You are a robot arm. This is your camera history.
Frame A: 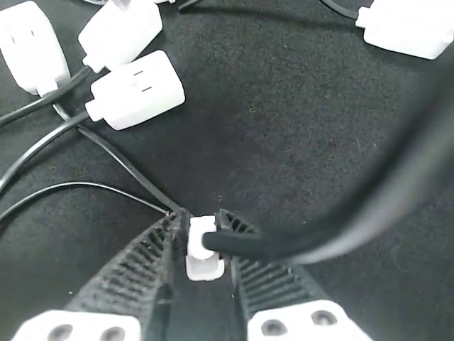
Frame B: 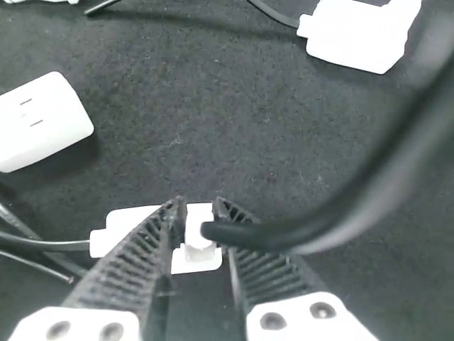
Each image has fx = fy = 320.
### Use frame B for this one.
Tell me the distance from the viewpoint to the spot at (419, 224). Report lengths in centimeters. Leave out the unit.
16.8

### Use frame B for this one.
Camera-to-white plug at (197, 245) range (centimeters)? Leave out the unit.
11.5

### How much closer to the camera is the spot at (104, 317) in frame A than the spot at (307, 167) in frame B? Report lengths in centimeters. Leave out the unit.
9.5

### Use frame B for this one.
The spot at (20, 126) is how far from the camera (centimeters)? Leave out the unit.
14.4

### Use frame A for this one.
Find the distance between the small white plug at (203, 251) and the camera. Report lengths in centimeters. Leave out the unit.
11.7

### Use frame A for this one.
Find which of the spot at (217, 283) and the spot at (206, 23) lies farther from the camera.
spot at (206, 23)

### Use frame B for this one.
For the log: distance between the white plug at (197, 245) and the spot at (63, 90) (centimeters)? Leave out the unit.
9.6

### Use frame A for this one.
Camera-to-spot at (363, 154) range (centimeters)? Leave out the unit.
19.4

